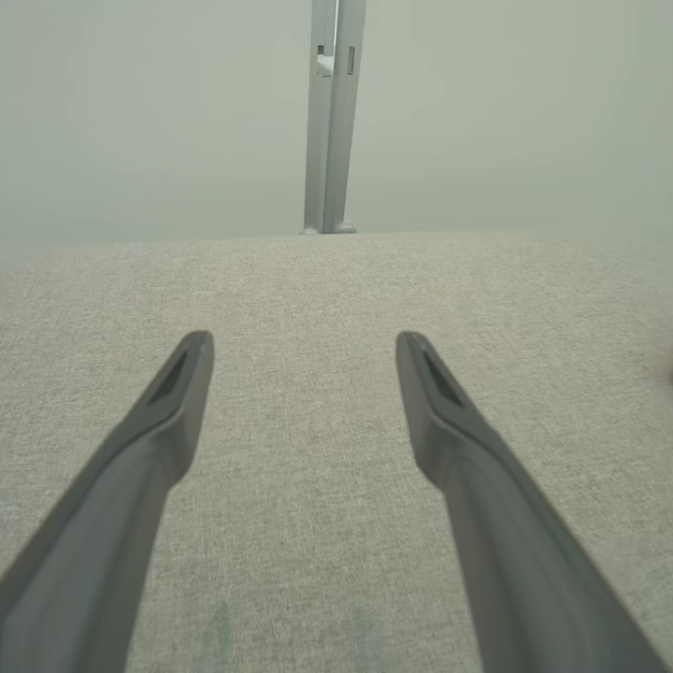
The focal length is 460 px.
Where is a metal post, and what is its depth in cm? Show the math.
Pixel: (322, 112)
Edge pixels: (309, 115), (354, 117)
Size in the image = √((354 − 309)² + (117 − 115)²) = 45 px
Physical size ≈ 7.0 cm
Distance = focal length × physical size / size in the image = 460 × 7.0 / 45 = 71.6 cm
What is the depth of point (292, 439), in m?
0.213
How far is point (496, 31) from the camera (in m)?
0.635
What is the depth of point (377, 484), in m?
0.196
